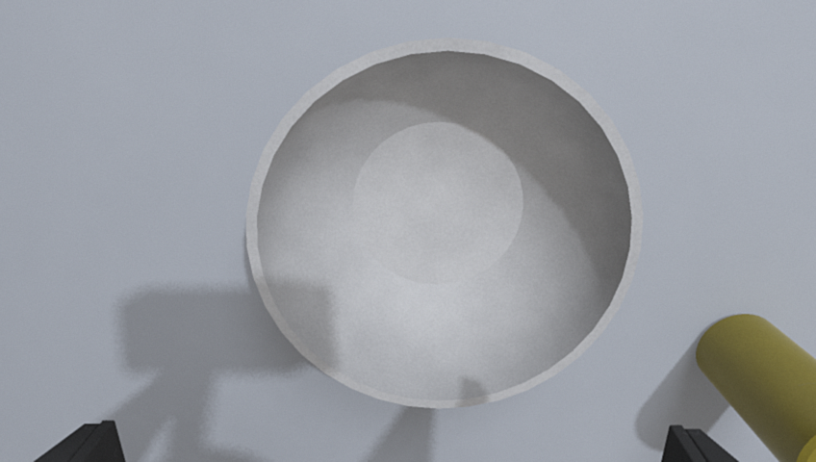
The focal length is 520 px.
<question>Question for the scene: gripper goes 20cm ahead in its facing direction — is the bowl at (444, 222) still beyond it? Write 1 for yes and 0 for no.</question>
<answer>0</answer>
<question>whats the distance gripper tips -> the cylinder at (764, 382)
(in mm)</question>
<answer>Approximately 141mm.</answer>
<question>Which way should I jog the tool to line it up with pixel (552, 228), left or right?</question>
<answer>Right.</answer>
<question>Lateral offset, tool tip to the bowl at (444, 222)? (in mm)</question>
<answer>Right by 14mm.</answer>
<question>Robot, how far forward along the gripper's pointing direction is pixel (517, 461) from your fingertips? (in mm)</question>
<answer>Approximately 103mm.</answer>
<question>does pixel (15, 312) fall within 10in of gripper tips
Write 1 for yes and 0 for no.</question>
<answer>1</answer>
